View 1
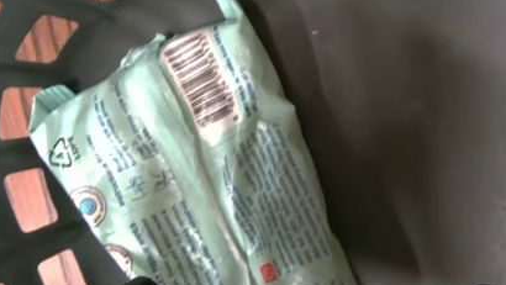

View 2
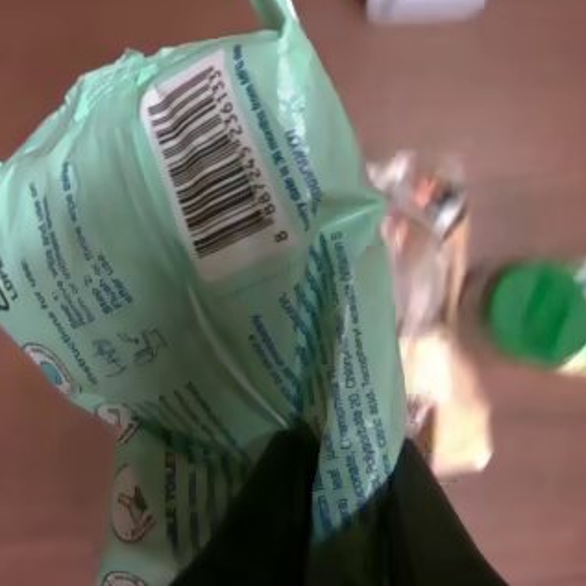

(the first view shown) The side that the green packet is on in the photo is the left.
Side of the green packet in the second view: left.
